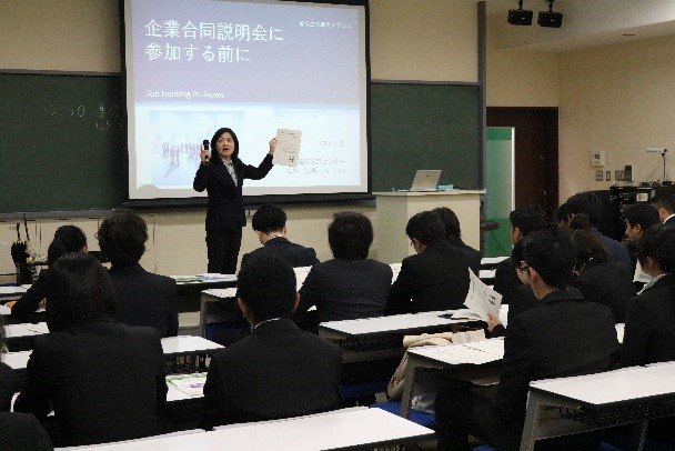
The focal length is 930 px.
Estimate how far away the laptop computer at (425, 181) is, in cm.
865.6
